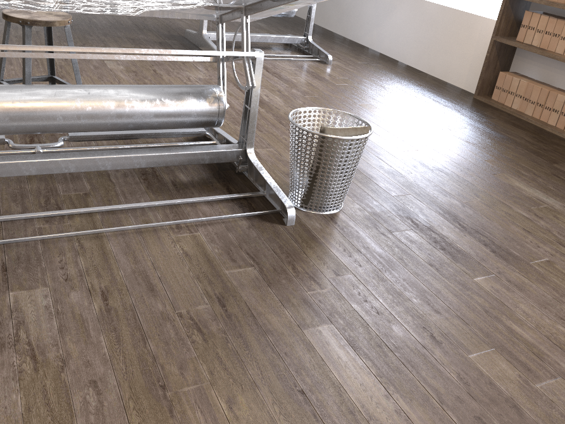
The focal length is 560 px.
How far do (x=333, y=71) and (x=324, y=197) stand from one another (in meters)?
2.58

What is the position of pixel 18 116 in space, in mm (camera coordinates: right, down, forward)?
(-1018, -370, 2127)

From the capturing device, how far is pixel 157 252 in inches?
76.5

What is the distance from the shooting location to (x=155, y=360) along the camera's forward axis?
150 centimetres

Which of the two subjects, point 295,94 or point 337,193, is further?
point 295,94

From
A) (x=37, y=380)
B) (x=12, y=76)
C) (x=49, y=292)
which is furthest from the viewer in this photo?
(x=12, y=76)

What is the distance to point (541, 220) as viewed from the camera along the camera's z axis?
2633 millimetres

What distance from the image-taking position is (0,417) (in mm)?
1276

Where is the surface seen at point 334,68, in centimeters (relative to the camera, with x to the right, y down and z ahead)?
(44, -122, 474)

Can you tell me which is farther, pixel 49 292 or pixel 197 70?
pixel 197 70

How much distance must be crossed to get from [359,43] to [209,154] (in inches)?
157

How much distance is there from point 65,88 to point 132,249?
776 millimetres

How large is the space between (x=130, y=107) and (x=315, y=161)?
31.7 inches

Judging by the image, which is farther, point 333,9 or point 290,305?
point 333,9

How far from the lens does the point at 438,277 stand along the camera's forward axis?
207 cm

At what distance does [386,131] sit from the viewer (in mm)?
3453

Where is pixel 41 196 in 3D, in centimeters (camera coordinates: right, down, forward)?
(-93, -6, 216)

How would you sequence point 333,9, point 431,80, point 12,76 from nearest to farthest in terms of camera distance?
1. point 12,76
2. point 431,80
3. point 333,9

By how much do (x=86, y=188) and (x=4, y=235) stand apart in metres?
0.44

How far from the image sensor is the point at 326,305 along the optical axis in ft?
5.96

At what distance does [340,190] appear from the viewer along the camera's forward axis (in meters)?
2.36

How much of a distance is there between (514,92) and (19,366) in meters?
3.98

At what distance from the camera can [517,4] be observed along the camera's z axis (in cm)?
423
